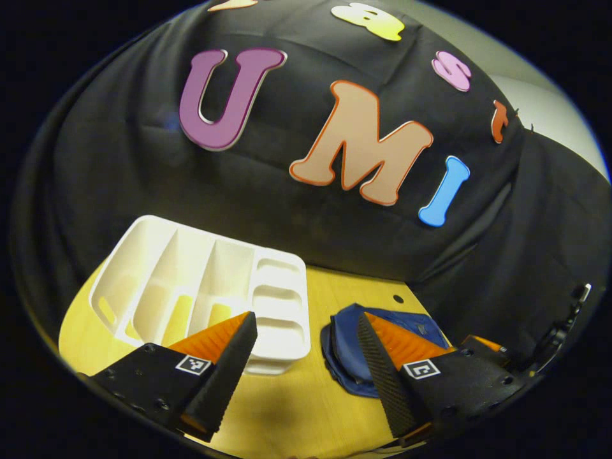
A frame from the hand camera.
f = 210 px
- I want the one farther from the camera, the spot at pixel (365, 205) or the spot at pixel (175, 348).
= spot at pixel (365, 205)
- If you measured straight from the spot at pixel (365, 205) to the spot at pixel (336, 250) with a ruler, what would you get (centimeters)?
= 18.7
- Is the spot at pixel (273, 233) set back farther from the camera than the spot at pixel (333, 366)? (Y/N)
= Y
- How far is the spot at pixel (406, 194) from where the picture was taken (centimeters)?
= 54.8
